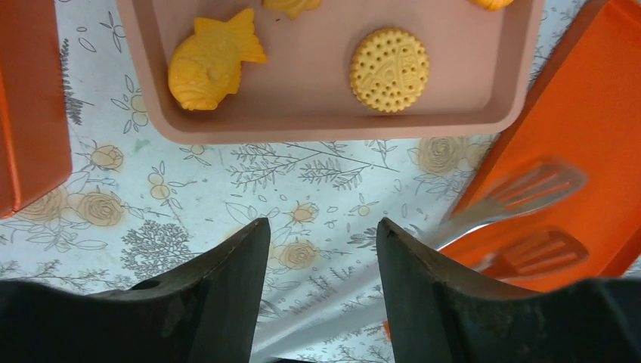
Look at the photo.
In the gripper's forward direction, the gap from the tips to the flowered cloth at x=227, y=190 measures 2.6 inches.
Measured left/right from the fingertips, the pink tray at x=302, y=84 sits 0.5 inches to the left.
Right now, the fish-shaped cookie is 4.1 inches from the gripper tips.
The left/right gap between the gripper fingers and the flowered cloth measures 2.7 inches to the left.
